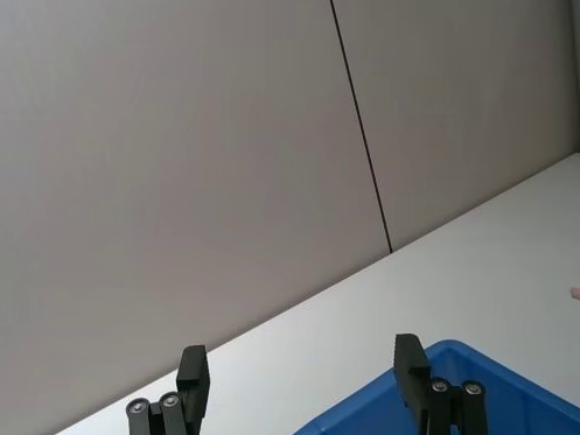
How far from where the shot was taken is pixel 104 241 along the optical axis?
1.562ft

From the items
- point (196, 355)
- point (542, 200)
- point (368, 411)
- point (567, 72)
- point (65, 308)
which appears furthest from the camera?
point (567, 72)

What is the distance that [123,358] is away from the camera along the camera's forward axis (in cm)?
50.8

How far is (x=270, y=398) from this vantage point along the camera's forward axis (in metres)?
0.451

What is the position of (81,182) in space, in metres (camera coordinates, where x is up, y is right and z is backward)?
(0.035, -0.211, -0.456)

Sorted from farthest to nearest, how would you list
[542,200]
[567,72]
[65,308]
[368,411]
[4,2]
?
[567,72]
[542,200]
[65,308]
[4,2]
[368,411]

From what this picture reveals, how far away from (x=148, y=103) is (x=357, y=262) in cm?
34.8

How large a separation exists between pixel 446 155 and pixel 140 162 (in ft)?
1.439

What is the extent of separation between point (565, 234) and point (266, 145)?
392mm

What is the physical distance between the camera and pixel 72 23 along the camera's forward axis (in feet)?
1.403

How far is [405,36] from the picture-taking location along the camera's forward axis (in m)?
0.608

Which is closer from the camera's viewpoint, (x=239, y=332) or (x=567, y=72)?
(x=239, y=332)

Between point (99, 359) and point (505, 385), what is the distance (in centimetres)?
39.7

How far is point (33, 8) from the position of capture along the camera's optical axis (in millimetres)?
410

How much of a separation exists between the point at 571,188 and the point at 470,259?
24.5 cm

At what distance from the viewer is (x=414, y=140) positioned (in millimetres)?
649

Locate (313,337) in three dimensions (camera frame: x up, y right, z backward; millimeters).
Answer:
(-135, 26, -522)

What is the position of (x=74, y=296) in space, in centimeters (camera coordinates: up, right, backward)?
(-8.2, -22.3, -47.0)

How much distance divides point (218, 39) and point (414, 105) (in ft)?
0.955

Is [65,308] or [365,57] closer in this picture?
[65,308]

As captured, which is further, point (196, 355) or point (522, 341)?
point (522, 341)

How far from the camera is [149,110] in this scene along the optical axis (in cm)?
47.6

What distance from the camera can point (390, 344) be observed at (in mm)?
482
